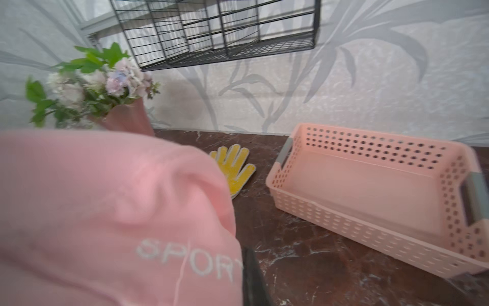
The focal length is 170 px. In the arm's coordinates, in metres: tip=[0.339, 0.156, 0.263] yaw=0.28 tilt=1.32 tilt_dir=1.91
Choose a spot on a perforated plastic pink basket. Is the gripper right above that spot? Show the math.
Perforated plastic pink basket: at (396, 191)
Going straight down, the gripper lands at: (240, 252)
Gap right in the image ≈ 0.260 m
Gap up in the image ≈ 0.176 m
Image right, in the arm's axes = (cos(yaw), sin(yaw)) = (cos(0.28), sin(0.28)) = (0.961, 0.276)
Image up, in the arm's axes = (-sin(yaw), cos(yaw)) = (-0.276, 0.961)
Move = gap right × image right + gap up × image up = 0.260 × (0.961, 0.276) + 0.176 × (-0.276, 0.961) = (0.201, 0.241) m
Target = tip + move = (0.339, 0.156) + (0.201, 0.241) = (0.540, 0.397) m
Distance to move = √(0.201² + 0.241²) = 0.314 m
Lined up (within 0.02 m)? 0.314 ≥ 0.02, so no
